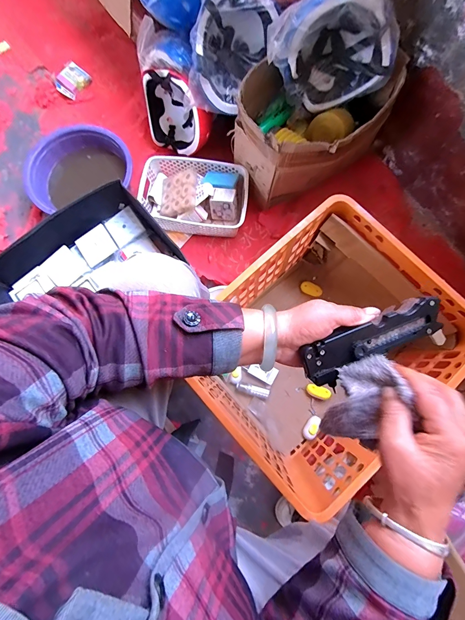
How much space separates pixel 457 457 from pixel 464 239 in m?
0.832

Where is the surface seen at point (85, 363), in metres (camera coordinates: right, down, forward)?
(-0.131, 0.047, 0.258)

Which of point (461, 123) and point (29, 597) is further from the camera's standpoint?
point (461, 123)

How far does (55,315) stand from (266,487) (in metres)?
0.703

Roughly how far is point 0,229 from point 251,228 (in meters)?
0.782

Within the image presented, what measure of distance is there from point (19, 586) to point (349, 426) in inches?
10.88

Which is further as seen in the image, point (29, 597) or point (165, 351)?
point (165, 351)

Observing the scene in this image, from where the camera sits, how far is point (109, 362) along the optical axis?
28.2 cm

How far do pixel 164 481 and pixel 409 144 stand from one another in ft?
3.168

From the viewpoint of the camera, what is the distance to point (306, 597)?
263 mm

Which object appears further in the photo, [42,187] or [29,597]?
[42,187]

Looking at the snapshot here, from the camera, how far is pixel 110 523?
0.638ft

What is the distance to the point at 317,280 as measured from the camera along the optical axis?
82.6cm

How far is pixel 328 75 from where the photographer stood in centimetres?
69.3

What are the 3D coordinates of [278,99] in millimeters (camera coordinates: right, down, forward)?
(122, -554, 767)

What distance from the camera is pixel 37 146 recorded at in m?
0.831

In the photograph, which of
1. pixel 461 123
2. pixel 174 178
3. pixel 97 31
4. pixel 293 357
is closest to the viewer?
pixel 293 357

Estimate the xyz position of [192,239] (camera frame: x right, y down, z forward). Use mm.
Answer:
(-121, -213, 883)

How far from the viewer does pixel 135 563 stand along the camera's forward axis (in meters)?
0.197

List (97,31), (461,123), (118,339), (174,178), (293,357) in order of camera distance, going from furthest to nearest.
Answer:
(97,31)
(174,178)
(461,123)
(293,357)
(118,339)

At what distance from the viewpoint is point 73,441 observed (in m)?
0.209

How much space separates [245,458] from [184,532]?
56.2cm

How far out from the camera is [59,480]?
0.613 feet
